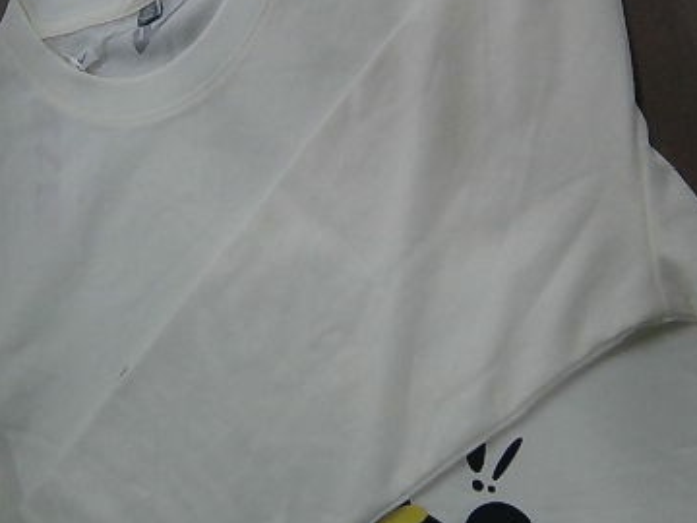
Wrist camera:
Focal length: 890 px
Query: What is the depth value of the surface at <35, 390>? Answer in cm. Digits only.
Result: 50.6
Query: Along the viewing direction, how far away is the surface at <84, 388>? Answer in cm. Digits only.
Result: 48.8
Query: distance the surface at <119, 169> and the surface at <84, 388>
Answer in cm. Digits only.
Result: 12.1
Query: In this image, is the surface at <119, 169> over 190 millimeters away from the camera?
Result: Yes.
